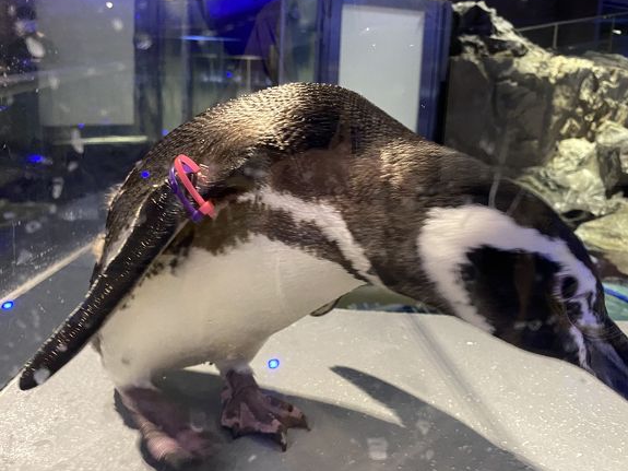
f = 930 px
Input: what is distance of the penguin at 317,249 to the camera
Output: 80.5 cm
